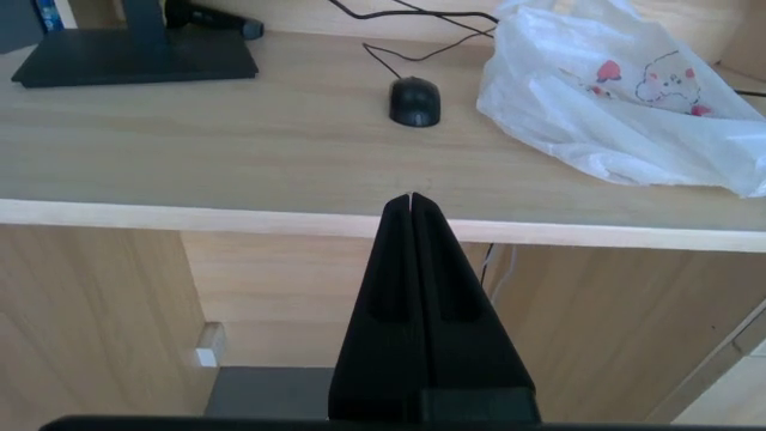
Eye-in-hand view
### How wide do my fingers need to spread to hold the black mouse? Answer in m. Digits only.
0.048

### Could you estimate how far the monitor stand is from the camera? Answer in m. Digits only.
0.447

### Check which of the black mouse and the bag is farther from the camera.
black mouse

